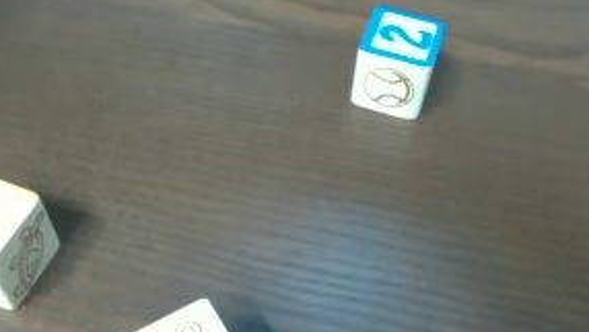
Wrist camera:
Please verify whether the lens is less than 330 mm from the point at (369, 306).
yep

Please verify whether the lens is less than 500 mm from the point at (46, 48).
yep

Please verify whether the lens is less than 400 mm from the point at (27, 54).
yep

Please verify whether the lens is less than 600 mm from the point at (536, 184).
yep

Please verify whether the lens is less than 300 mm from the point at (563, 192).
yep

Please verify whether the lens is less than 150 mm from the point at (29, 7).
nope

